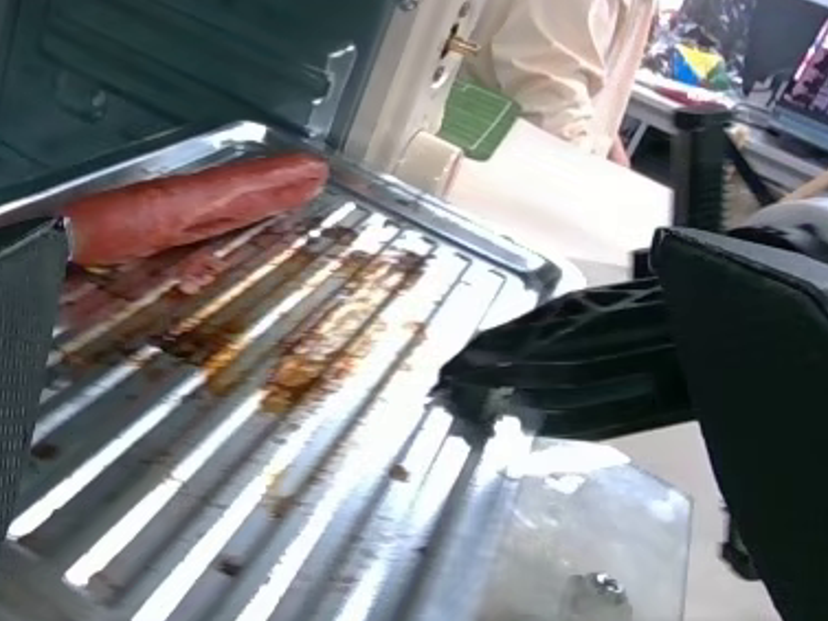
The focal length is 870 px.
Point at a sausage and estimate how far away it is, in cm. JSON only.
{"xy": [137, 220], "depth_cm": 27.0}
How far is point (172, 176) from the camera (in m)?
0.294
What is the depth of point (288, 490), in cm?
20.8
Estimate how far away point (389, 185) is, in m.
0.369
